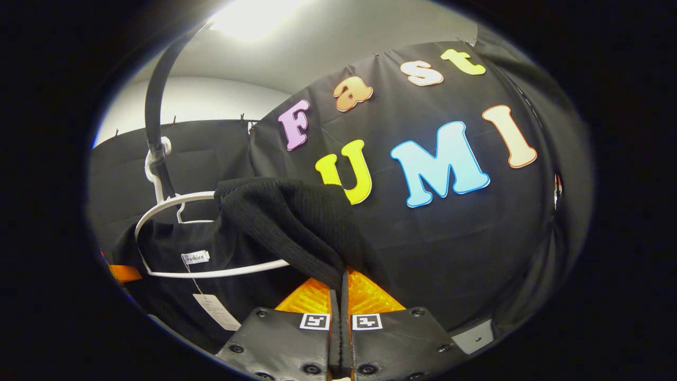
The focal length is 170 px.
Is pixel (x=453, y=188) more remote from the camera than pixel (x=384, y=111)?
No
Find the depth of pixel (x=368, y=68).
27.6 inches
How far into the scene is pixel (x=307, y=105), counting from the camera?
35.7 inches
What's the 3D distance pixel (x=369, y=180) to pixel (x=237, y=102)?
92.9 inches
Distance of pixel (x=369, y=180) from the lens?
28.7 inches
